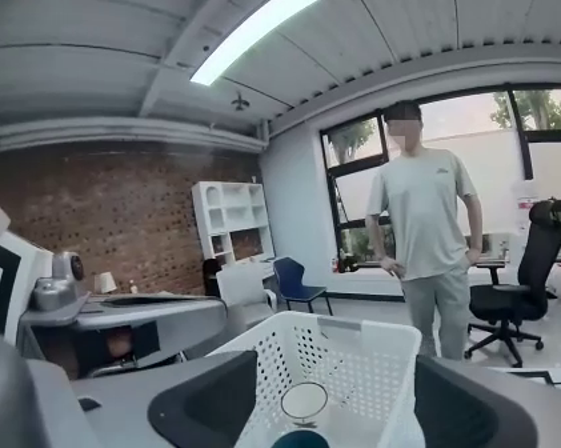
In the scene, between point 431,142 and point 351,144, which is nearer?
point 431,142

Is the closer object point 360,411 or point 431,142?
point 360,411

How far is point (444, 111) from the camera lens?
1820 mm

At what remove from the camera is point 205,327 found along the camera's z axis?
134 millimetres

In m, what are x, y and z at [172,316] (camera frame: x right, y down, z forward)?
(-0.068, 0.052, 0.113)

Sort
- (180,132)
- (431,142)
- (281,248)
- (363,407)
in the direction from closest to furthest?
(363,407), (431,142), (180,132), (281,248)

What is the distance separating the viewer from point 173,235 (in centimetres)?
250.1

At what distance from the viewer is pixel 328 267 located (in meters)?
2.83

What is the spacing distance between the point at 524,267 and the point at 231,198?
10.753 feet

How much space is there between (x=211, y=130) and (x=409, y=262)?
2688 mm

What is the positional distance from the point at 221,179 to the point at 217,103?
1.03 meters

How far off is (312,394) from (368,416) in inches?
4.45

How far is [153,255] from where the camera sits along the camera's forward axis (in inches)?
90.56

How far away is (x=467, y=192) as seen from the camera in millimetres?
749

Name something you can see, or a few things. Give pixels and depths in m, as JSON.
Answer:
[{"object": "pale-rimmed cup", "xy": [301, 404], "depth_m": 0.253}, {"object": "white basket", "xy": [372, 360], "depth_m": 0.229}]

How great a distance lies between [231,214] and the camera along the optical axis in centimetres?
289.0

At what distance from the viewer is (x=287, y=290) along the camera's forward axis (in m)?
2.19

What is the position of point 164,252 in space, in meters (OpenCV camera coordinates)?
(-1.407, 0.301, 2.389)
